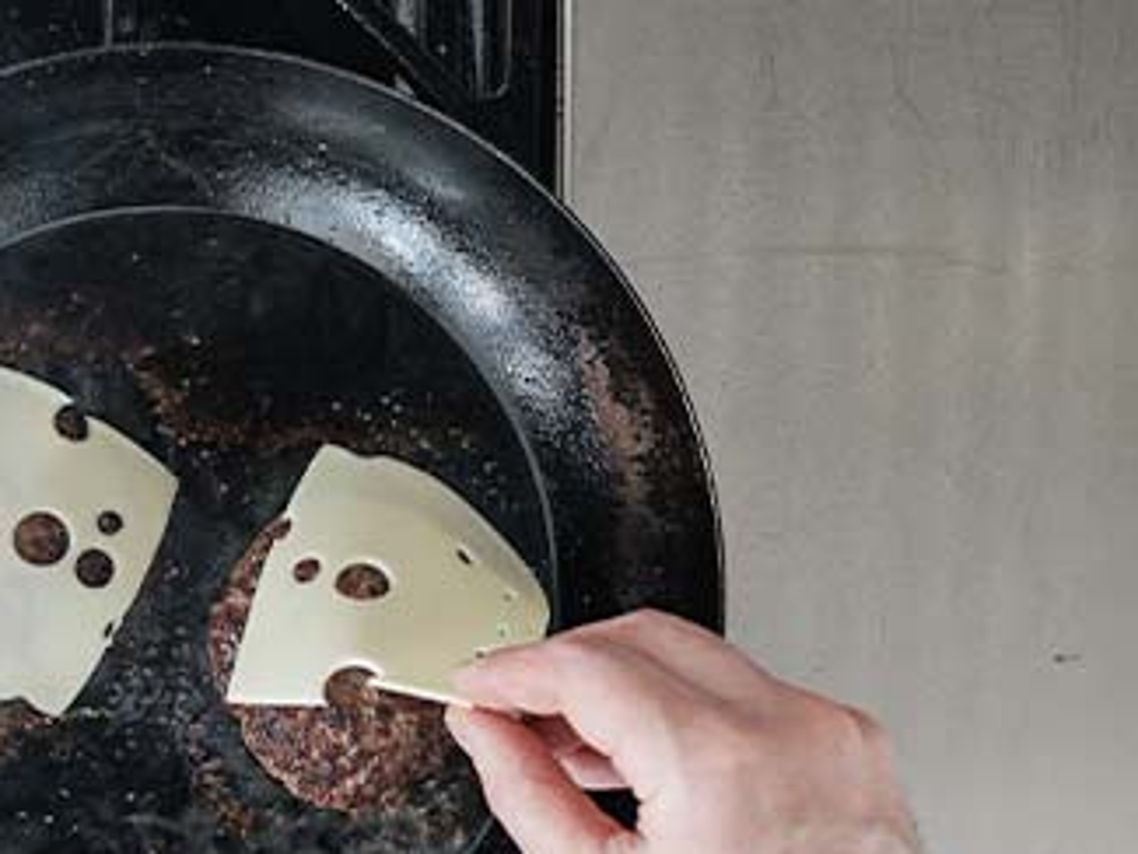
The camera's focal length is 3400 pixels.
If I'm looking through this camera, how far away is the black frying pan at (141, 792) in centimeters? 96 centimetres
